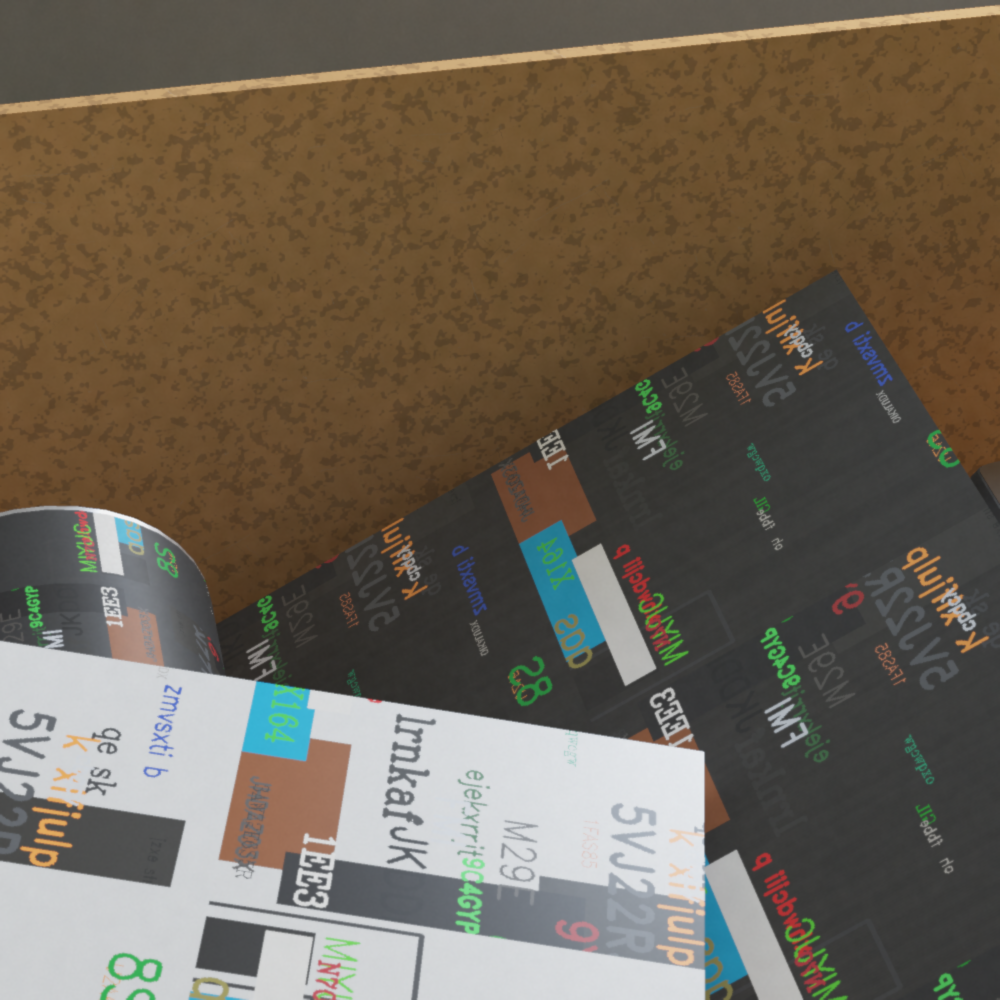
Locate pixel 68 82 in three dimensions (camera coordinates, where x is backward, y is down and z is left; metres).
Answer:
(-1.019, -0.147, 0.152)

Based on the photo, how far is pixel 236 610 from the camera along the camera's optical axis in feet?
2.169

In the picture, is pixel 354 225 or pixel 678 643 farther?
pixel 354 225

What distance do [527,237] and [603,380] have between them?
0.141 feet

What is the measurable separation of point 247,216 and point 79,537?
102 millimetres

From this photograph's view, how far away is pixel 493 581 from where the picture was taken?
1.911 feet

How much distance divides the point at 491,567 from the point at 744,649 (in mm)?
71

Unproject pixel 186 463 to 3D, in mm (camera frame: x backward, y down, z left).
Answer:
(-635, -8, 69)

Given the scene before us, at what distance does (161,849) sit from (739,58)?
9.21 inches

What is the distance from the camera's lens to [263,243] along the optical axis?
60.8 centimetres

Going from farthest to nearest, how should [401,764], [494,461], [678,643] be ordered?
[494,461]
[678,643]
[401,764]

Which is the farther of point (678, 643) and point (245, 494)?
point (245, 494)

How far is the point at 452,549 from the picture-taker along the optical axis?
0.596 metres

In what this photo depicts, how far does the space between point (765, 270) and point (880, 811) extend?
0.597 ft

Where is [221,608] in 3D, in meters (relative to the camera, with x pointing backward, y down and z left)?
(-0.660, 0.025, 0.064)

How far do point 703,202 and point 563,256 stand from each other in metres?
0.033

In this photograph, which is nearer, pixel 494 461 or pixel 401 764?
pixel 401 764

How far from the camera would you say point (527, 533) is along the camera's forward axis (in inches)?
23.14

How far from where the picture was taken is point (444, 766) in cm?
49.0

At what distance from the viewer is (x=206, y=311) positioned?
61.4cm

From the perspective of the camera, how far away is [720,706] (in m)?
0.528

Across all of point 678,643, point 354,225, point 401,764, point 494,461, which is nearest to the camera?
point 401,764

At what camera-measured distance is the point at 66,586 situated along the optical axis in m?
0.520
